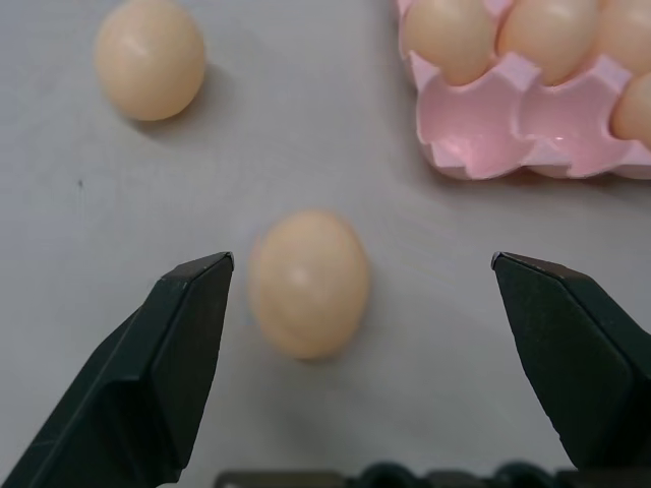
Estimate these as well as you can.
Q: To grasp the loose egg, what opening width is needed? Answer in m. Just the number.
A: 0.038
Q: If I'm looking through this camera, how far away is the loose egg? Answer in m. Just the number.
A: 0.117
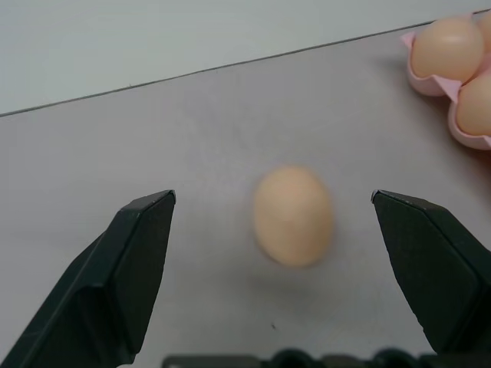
Q: To grasp the egg, what opening width is needed? Answer in m. Just the number.
A: 0.042
Q: If I'm looking through this camera, how far away is the egg? Answer in m. Just the number.
A: 0.141
